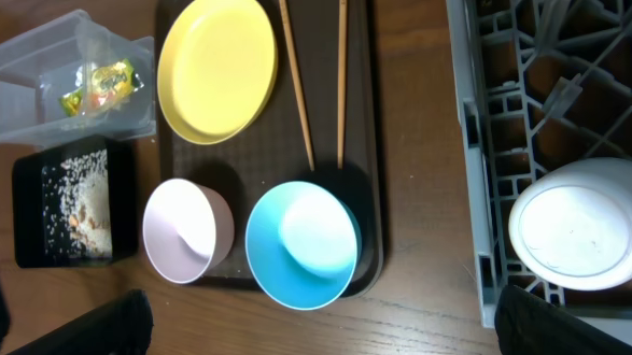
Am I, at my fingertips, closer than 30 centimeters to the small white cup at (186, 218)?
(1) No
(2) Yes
1

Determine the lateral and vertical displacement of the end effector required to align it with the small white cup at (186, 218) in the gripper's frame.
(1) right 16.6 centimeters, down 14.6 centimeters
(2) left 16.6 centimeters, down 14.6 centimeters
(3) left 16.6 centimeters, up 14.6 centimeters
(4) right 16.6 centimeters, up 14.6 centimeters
2

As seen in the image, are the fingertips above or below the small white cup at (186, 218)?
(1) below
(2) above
1

